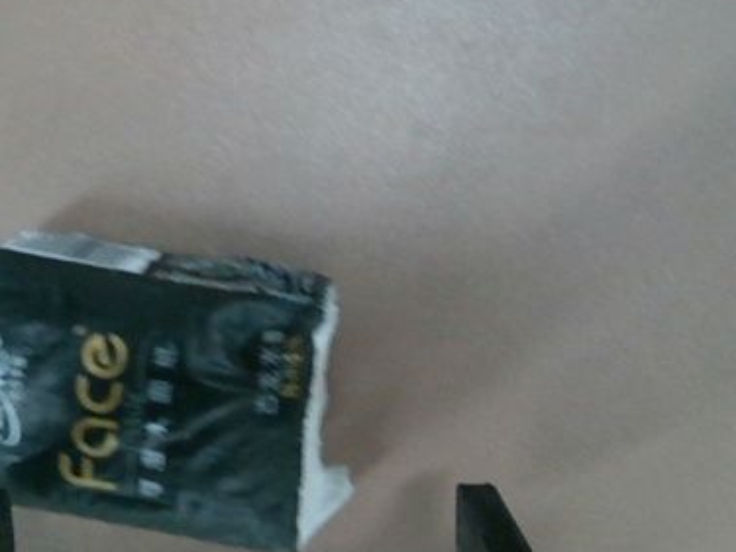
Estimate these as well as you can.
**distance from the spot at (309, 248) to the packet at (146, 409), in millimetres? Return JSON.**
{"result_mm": 49}

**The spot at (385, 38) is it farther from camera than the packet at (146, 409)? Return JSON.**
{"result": true}

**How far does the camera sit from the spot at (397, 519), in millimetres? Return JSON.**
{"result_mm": 171}

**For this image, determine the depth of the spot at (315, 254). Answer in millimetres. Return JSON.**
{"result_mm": 162}

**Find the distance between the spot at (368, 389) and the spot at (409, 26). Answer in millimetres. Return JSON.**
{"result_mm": 77}

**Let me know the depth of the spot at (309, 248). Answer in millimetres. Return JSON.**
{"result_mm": 162}

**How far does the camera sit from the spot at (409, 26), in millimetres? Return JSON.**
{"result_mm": 157}

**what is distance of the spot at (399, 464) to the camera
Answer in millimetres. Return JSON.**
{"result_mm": 169}

